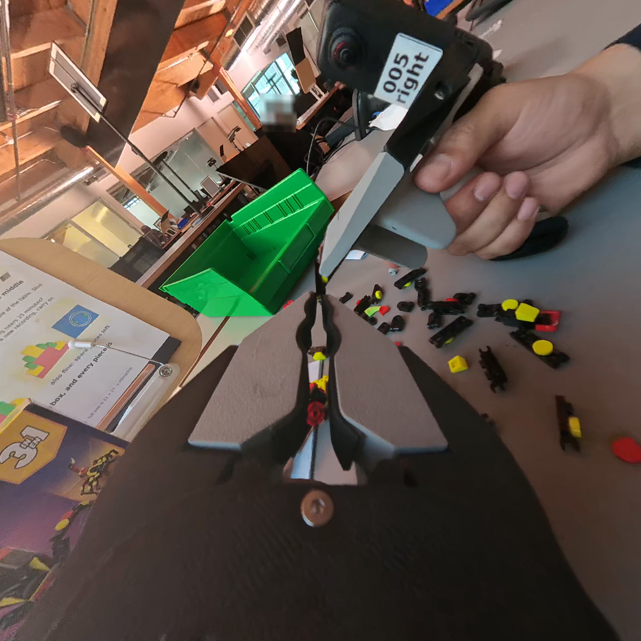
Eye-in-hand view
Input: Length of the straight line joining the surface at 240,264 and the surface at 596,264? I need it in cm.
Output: Approx. 58.2 centimetres.
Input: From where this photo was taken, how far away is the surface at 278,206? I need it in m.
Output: Approx. 0.473 metres.
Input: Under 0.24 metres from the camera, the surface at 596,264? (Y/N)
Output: Y.
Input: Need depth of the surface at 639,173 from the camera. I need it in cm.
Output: Approx. 17.6 centimetres.
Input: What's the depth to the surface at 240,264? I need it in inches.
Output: Approx. 24.3 inches.
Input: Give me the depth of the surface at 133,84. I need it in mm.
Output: Approx. 4090 millimetres.
